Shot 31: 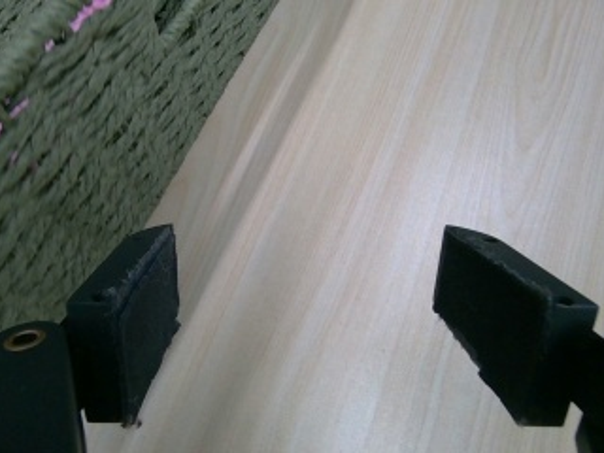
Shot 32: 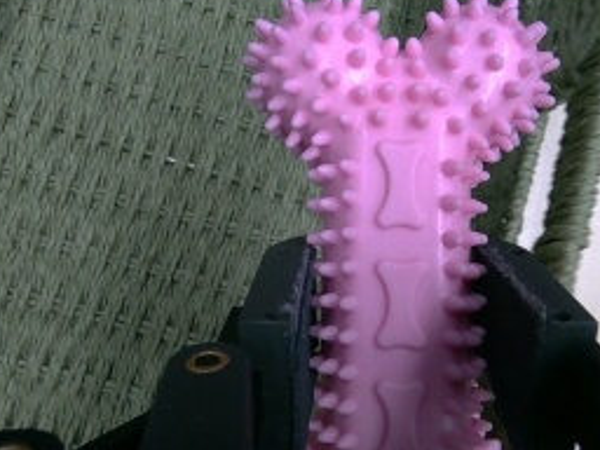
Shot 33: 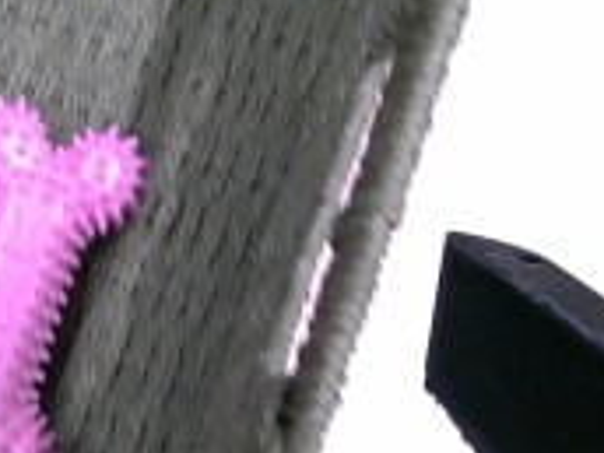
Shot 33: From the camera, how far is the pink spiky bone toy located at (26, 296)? 0.202 m
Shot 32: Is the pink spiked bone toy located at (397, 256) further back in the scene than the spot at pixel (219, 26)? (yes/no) no
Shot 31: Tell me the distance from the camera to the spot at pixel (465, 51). 0.261 m
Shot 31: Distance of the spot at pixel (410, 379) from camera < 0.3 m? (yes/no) yes
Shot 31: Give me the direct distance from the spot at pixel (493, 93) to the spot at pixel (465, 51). 0.032 m
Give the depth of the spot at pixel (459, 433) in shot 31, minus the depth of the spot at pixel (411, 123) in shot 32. 0.120 m
